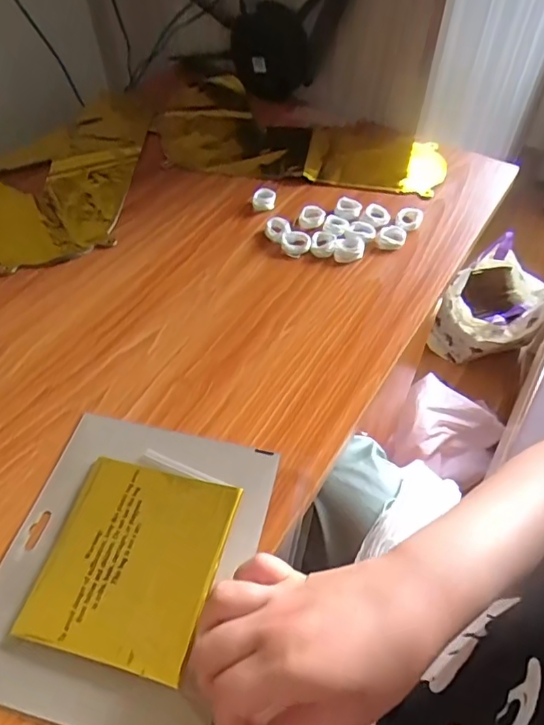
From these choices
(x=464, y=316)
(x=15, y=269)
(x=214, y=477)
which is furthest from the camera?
(x=464, y=316)

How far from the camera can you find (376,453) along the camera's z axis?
0.638m

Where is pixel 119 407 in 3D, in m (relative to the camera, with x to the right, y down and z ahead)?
(-0.128, 0.037, 0.425)

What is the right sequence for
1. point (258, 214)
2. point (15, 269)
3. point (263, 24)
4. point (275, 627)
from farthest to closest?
point (263, 24)
point (258, 214)
point (15, 269)
point (275, 627)

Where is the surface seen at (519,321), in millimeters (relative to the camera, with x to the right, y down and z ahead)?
(574, -94, 1175)

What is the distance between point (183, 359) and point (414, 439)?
0.753m

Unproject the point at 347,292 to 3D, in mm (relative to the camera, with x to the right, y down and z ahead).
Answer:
(73, -68, 494)

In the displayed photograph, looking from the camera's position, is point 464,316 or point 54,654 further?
point 464,316

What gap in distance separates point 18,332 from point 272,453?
260 mm

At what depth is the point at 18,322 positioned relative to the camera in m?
0.465

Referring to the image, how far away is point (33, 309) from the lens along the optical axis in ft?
1.542

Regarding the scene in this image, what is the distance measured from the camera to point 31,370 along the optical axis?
1.443ft

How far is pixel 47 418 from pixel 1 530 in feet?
0.307

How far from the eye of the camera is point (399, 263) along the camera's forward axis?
20.40 inches

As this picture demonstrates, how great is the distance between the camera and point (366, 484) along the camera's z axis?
1.859 ft

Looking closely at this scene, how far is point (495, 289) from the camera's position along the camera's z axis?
4.835 feet

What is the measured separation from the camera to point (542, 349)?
134.0 centimetres

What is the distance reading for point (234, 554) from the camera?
13.44 inches

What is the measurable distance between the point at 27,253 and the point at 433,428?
2.877ft

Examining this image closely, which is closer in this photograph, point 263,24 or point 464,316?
point 263,24

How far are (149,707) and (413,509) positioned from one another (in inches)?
13.50

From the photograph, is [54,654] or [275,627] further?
[54,654]

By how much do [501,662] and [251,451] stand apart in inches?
7.99
